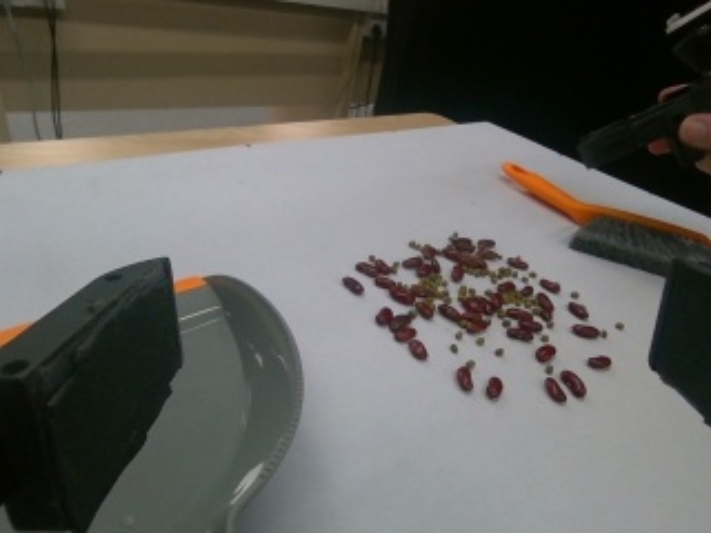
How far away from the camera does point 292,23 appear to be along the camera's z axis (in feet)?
5.194

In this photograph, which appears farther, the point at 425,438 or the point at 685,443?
the point at 685,443

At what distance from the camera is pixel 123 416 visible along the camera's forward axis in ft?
0.236

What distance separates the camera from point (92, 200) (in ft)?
1.088

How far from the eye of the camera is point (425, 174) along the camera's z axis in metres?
0.488

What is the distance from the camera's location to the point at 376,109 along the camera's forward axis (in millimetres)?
1642

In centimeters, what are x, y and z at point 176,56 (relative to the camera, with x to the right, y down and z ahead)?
(-53.3, -62.7, 144.3)

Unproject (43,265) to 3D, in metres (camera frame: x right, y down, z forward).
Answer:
(-0.170, -0.001, 0.265)

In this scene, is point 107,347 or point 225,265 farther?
point 225,265

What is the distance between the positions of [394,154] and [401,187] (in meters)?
0.090

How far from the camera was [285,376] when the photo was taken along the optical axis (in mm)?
198

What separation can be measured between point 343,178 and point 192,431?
0.293 m

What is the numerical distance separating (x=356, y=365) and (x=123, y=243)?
0.165m

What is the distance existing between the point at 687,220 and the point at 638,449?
1.284 ft

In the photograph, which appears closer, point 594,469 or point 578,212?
point 594,469

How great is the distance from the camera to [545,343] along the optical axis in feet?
0.939

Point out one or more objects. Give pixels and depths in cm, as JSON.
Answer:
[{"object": "brush", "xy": [616, 227], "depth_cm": 42.0}, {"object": "beans", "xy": [472, 300], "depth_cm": 30.3}]

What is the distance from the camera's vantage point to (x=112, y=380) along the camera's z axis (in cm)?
6.9
